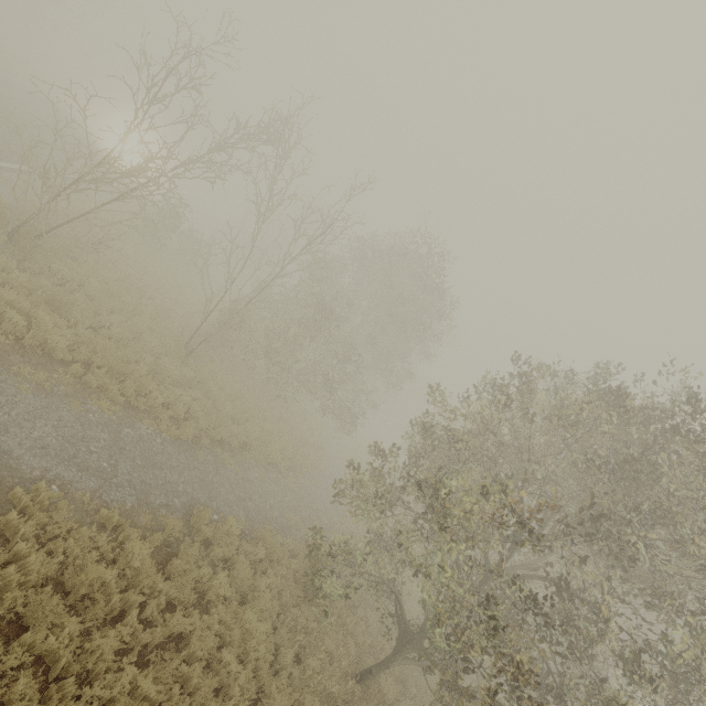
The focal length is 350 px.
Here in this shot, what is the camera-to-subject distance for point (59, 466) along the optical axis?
24.8 ft

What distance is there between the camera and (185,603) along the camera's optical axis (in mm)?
7809

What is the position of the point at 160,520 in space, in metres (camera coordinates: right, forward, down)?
(-4.82, 8.84, 4.18)

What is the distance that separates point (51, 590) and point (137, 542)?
1502mm

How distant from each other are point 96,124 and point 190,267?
23521mm

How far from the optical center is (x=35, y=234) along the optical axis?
1141 cm

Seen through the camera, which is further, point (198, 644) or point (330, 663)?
point (330, 663)

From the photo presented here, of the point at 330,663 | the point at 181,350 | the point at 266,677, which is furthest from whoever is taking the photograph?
the point at 181,350

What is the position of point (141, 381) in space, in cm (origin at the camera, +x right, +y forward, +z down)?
(-682, 1140, 91)

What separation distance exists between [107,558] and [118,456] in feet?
9.06

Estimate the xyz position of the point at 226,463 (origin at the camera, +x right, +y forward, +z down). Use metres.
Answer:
(-4.72, 13.20, 4.15)

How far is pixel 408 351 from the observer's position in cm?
2514

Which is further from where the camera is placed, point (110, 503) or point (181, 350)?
point (181, 350)

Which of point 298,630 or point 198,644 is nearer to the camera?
point 198,644

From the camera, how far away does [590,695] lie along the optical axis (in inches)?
286

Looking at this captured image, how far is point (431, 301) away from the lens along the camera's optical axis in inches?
842

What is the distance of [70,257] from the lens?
13.7m

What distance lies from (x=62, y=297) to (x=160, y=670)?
1003 centimetres

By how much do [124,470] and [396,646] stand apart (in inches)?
358

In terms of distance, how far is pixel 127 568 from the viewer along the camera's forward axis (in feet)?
22.6

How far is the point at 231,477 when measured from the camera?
12844 millimetres

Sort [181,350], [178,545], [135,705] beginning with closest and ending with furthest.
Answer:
[135,705]
[178,545]
[181,350]
